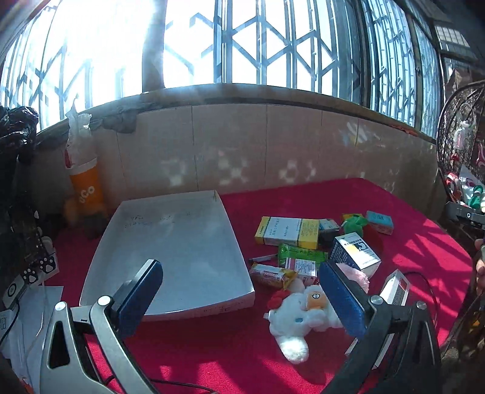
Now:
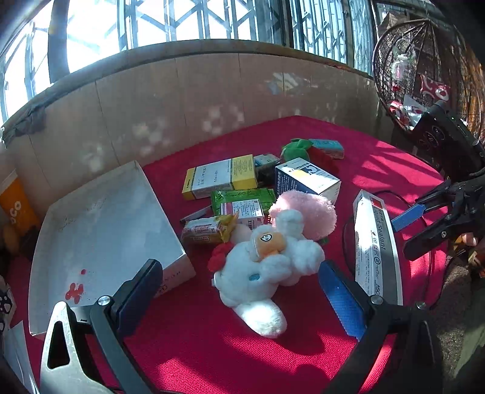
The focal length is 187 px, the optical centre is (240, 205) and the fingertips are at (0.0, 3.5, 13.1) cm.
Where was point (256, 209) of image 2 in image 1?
[312, 269]
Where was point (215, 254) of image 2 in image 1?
[275, 296]
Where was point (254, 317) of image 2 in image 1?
[288, 346]
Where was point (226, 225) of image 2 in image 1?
[288, 277]
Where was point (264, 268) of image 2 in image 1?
[307, 316]
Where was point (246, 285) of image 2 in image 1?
[291, 324]
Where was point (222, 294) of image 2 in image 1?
[271, 326]
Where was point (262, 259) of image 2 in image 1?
[308, 309]
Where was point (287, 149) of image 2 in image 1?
[348, 223]
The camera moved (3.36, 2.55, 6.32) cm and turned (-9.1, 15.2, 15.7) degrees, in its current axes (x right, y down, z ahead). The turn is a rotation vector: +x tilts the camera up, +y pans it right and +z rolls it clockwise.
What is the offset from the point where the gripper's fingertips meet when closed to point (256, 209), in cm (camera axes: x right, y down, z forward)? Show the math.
In image 1: (312, 269)
Lens distortion: too large to triangulate
Estimated depth: about 21.9 cm
Right of the camera = (x - centre x) * depth / focal length = (256 - 240) * 21.9 / 187 = 1.9 cm
Down from the camera = (y - centre y) * depth / focal length = (209 - 205) * 21.9 / 187 = 0.5 cm
Offset = (right, down, depth) - fingertips = (1.9, 0.5, 21.9) - (0.0, 3.5, 13.1) = (1.9, -3.0, 8.8) cm
Is that point where the fingertips would close? no
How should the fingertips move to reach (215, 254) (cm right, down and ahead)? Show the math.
In image 1: (275, 296)
Lens distortion: too large to triangulate
Estimated depth: about 17.2 cm
Right of the camera = (x - centre x) * depth / focal length = (215 - 240) * 17.2 / 187 = -2.3 cm
Down from the camera = (y - centre y) * depth / focal length = (254 - 205) * 17.2 / 187 = 4.5 cm
Offset = (right, down, depth) - fingertips = (-2.3, 4.5, 17.2) - (0.0, 3.5, 13.1) = (-2.3, 1.0, 4.1) cm
Is that point where the fingertips would close? no
